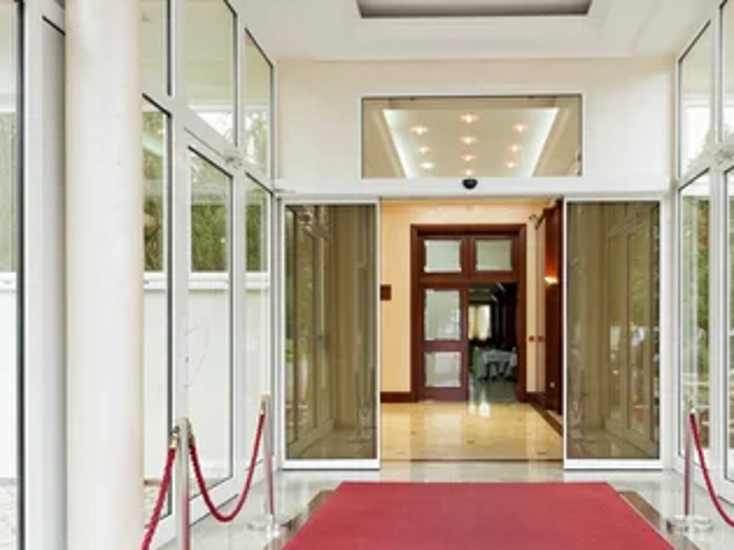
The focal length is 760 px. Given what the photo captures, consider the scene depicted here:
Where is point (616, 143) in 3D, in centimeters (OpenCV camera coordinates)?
(240, -126, 713)

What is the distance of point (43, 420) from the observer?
138 inches

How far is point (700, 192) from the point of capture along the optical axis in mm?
6417

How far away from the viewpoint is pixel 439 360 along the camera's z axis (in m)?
13.7

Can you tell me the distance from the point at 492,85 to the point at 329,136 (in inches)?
65.3

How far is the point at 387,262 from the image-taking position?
44.3ft

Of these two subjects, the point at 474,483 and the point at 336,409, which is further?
the point at 336,409

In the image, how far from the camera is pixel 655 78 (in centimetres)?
718

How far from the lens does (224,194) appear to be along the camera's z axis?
239 inches

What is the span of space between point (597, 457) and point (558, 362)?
3.82 metres

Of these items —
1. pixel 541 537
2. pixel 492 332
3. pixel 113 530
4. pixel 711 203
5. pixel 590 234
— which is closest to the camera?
pixel 113 530

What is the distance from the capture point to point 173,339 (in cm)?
486

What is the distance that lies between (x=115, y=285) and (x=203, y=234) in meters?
2.06

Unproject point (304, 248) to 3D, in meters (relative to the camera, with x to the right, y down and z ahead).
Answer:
(-0.59, -0.25, 7.57)

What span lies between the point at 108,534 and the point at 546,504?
3202 millimetres

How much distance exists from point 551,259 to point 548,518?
6763 millimetres

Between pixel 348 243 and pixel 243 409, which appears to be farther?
pixel 348 243

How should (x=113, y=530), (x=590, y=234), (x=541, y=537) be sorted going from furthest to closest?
1. (x=590, y=234)
2. (x=541, y=537)
3. (x=113, y=530)

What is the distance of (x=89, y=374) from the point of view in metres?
3.50

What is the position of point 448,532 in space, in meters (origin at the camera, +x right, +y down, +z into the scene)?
(0.52, 1.63, 4.69)

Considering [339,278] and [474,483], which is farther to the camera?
[339,278]

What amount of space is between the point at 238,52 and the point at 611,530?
4662mm

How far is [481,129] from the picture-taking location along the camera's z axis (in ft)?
25.0
